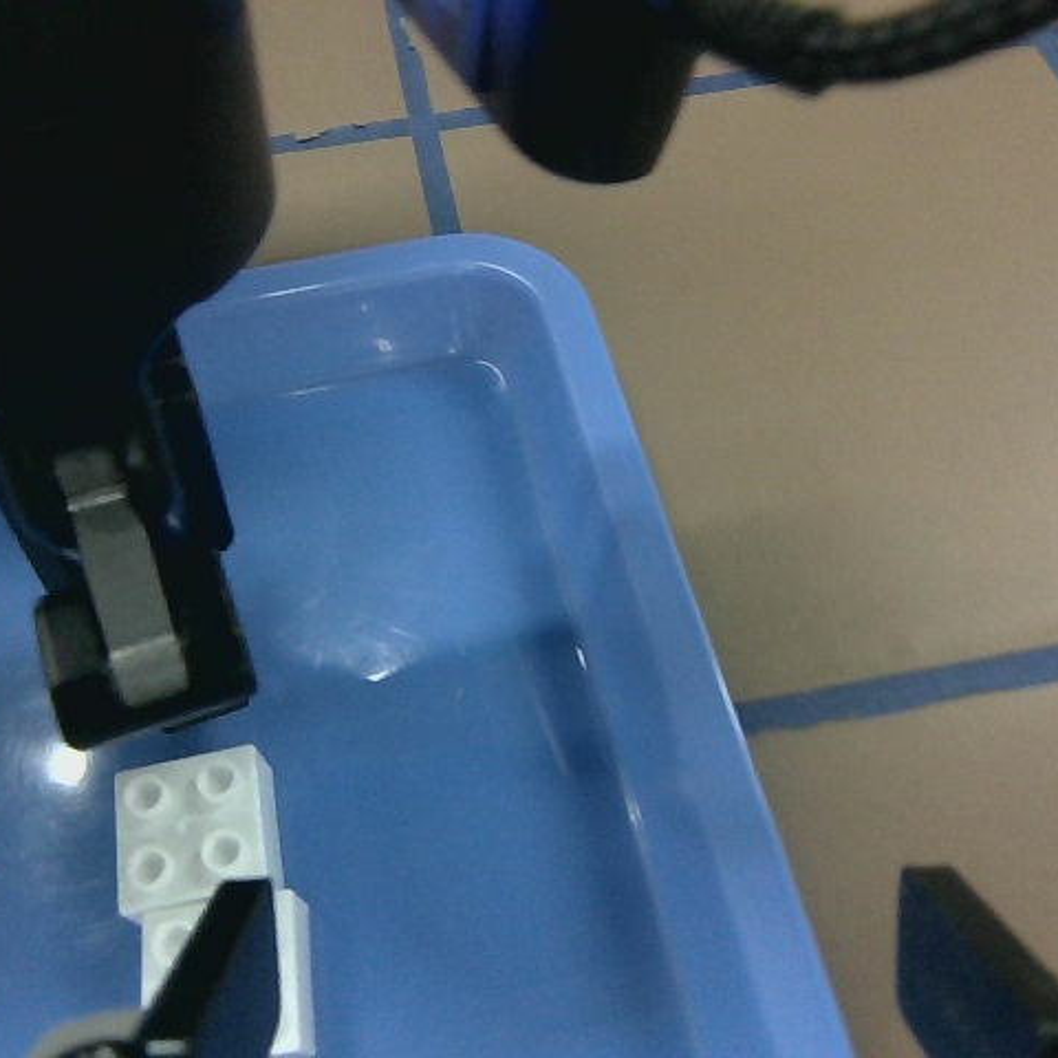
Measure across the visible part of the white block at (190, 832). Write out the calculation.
True size ≈ 3.6 cm
Opposite edges: (117, 848), (275, 814)
Apparent size = √((275 − 117)² + (848 − 814)²) = 162 px
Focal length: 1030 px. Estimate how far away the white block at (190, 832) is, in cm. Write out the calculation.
Depth = focal length × true size / apparent size = 1030 × 3.6 / 162 = 22.9 cm
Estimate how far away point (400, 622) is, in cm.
28.4
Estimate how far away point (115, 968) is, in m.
0.25
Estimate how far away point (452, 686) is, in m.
0.28
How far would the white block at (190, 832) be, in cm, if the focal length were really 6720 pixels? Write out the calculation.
Depth = focal length × true size / apparent size = 6720 × 3.6 / 162 = 149.3 cm
